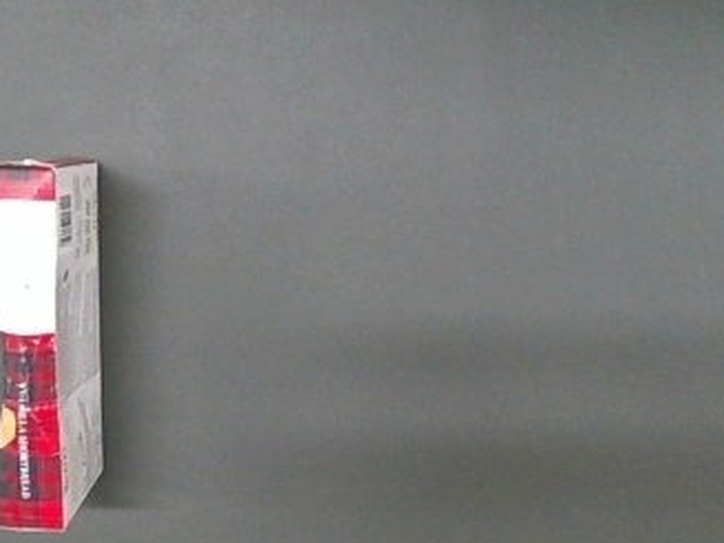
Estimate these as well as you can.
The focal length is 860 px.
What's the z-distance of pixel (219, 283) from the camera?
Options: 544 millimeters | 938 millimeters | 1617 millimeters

544 millimeters

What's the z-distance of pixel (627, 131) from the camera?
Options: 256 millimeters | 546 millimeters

546 millimeters

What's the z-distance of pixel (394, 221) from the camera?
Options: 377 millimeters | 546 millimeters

546 millimeters

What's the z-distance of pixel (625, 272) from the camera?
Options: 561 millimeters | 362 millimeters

561 millimeters

